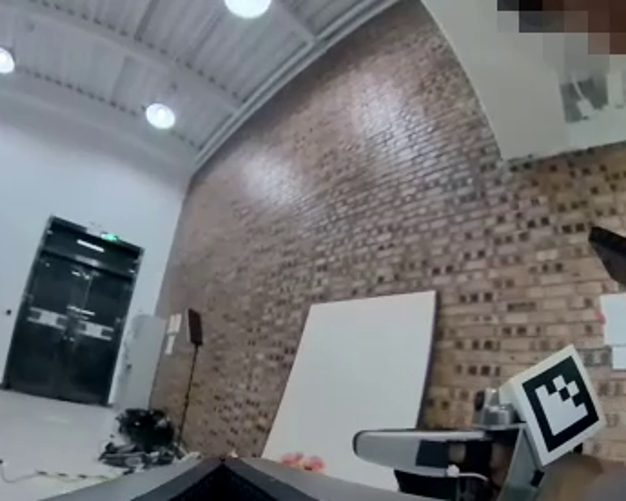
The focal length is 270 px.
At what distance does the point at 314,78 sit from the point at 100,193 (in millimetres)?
4275

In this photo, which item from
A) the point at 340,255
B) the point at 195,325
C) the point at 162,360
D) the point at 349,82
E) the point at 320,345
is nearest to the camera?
the point at 320,345

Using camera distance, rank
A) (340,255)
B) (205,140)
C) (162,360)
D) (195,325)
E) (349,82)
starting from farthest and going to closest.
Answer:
1. (205,140)
2. (162,360)
3. (349,82)
4. (195,325)
5. (340,255)

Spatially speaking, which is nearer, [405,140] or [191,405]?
[405,140]

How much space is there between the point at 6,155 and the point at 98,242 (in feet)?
8.258

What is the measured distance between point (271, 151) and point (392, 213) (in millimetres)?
2225

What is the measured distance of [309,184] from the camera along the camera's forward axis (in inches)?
111.98

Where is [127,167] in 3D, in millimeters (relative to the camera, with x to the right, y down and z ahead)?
(-3684, -1970, 4997)

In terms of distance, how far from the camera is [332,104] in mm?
3138

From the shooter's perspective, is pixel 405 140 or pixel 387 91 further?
pixel 387 91

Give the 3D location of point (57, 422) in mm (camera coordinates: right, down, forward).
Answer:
(-3100, 2046, 1953)

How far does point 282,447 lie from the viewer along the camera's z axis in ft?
4.589

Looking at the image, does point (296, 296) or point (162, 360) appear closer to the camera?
point (296, 296)

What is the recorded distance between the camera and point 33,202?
10.987ft

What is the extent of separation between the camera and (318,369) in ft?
5.467

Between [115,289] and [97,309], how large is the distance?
534 millimetres

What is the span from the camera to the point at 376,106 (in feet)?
8.674

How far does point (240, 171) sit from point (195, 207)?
1561 mm

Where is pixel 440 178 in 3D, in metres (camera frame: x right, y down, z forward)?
(0.843, -0.486, 1.917)

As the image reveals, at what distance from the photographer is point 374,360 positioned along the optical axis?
1496 millimetres

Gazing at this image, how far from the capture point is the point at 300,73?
4.093 meters

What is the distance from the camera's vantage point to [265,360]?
2.204m

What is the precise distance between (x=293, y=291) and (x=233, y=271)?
3.659 feet
